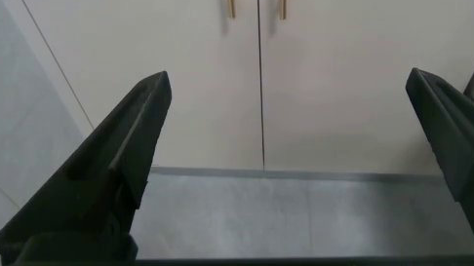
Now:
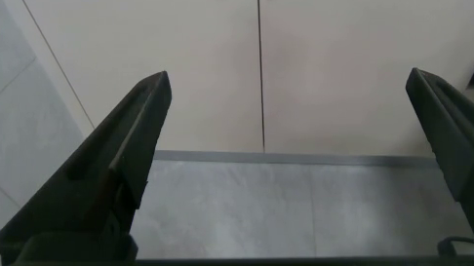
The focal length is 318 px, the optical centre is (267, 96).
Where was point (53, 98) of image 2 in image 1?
[66, 122]
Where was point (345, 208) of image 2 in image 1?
[340, 222]
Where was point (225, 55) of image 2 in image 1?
[228, 84]
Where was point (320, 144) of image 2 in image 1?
[317, 163]
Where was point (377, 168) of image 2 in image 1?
[372, 183]
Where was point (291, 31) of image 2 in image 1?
[289, 64]
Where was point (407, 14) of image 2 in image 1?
[396, 50]
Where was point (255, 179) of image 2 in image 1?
[255, 194]
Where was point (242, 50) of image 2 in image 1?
[244, 80]
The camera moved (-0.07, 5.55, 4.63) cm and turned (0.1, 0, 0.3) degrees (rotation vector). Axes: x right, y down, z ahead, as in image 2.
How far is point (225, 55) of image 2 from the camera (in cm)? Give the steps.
Match in image 1: (228, 84)
Lens distortion: small
Without the rotation = (228, 84) rotated by (-0.1, 0, -0.3) degrees = (228, 85)
Shift in y = 85 − 55 = 30 px
Pixels from centre = 85 − 96 = -11 px
Depth = (focal length × move down − pixels from centre × move ahead) ÷ shift = (318 × 5.55 − (-11) × 4.63) ÷ 30 = (1764.9 − (-50.93)) ÷ 30 = 1815.83 ÷ 30 = 60.5 cm
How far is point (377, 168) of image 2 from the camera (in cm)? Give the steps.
Match in image 1: (372, 183)
Lens distortion: small
Without the rotation = (372, 183) rotated by (-0.1, 0, -0.3) degrees = (373, 183)
Shift in y = 183 − 168 = 15 px
Pixels from centre = 183 − 96 = 87 px
Depth = (focal length × move down − pixels from centre × move ahead) ÷ shift = (318 × 5.55 − 87 × 4.63) ÷ 15 = (1764.9 − 402.81) ÷ 15 = 1362.09 ÷ 15 = 90.8 cm
